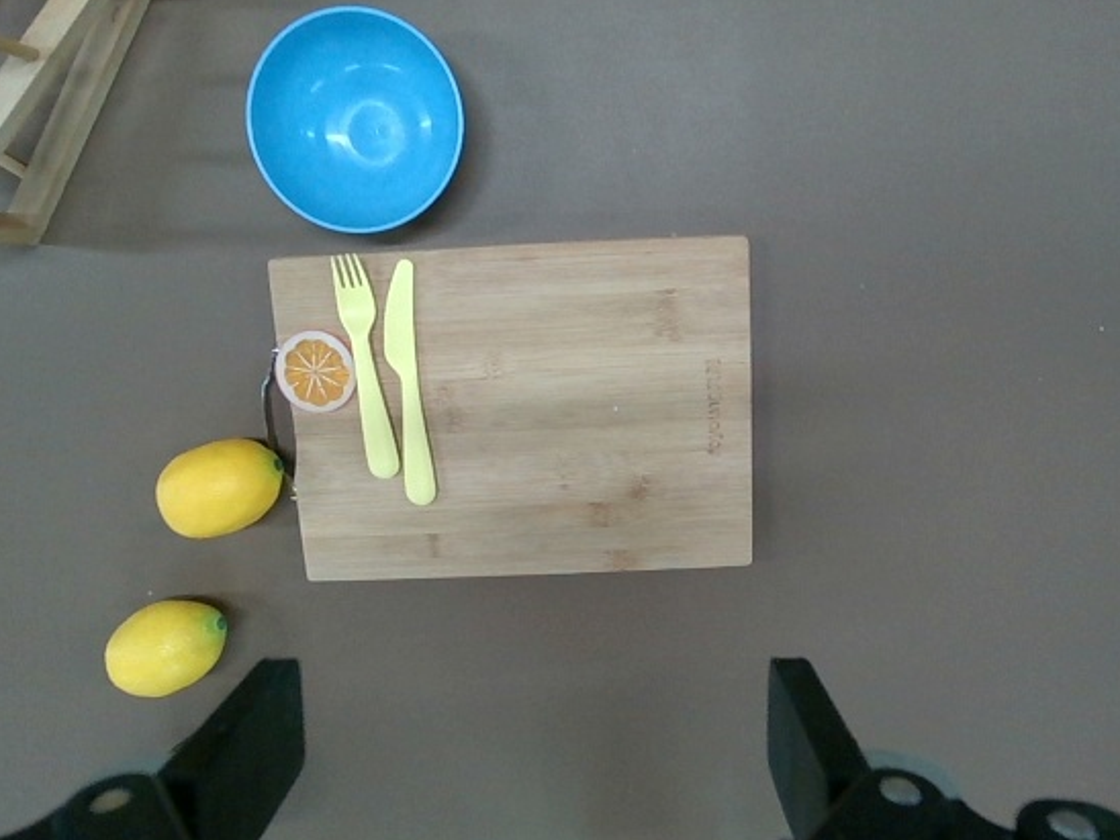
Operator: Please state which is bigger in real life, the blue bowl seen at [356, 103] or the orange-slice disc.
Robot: The blue bowl
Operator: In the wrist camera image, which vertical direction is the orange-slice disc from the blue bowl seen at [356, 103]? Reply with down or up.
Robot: Down
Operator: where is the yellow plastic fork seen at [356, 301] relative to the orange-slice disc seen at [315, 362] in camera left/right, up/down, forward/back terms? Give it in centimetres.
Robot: Right by 3.2 cm, up by 4.2 cm, back by 1.1 cm
